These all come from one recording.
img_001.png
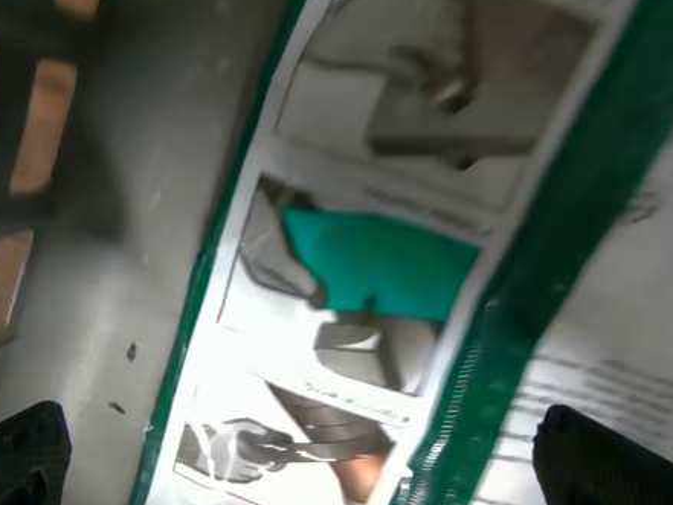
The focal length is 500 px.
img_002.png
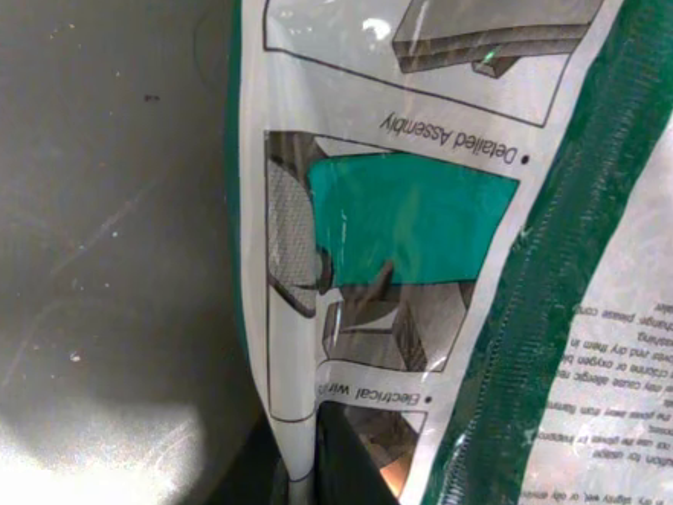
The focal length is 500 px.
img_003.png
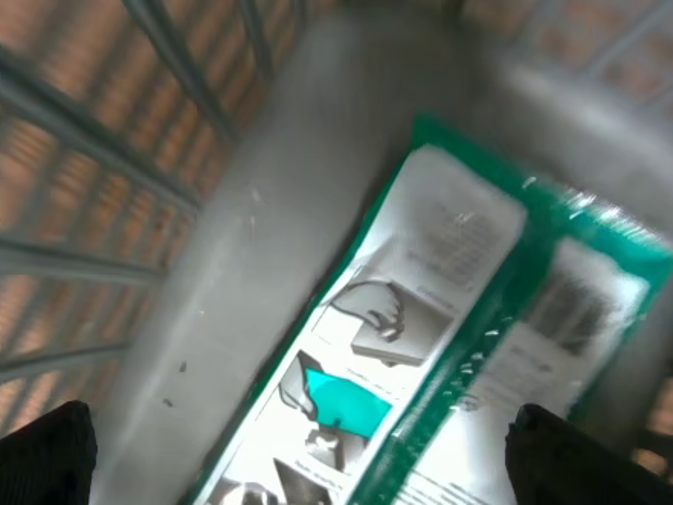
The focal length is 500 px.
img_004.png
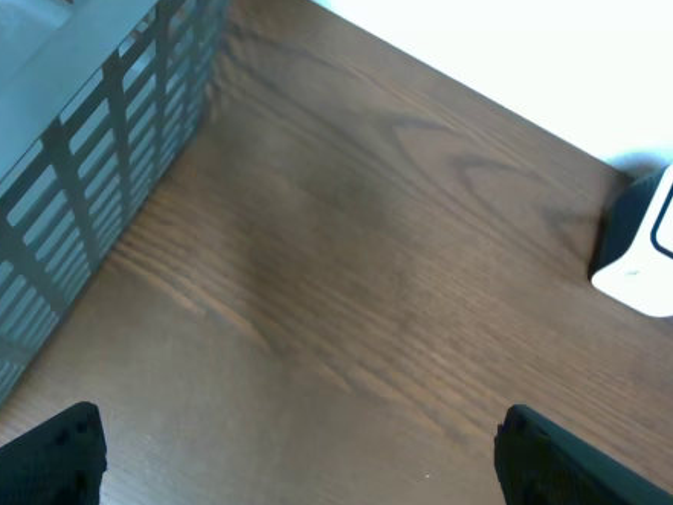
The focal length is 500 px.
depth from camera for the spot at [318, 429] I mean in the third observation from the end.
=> 8.1 cm
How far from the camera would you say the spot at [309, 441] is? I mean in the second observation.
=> 8.2 cm
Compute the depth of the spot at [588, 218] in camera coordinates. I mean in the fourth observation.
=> 53.7 cm
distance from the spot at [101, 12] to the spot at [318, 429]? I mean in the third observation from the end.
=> 8.2 cm
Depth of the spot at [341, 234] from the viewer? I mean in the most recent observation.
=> 44.8 cm
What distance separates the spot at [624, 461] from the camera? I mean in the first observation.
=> 7.4 cm
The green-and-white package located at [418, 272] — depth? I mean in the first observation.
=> 11.4 cm
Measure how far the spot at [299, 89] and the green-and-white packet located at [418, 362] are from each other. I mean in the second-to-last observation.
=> 14.2 cm
